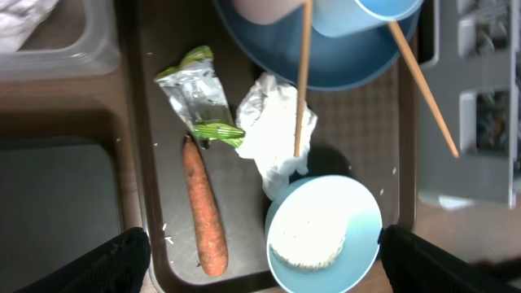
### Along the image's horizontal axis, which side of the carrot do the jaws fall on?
Right

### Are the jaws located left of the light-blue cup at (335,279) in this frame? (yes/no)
Yes

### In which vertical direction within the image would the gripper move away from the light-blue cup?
Up

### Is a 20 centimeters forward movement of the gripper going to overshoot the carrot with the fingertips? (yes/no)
Yes

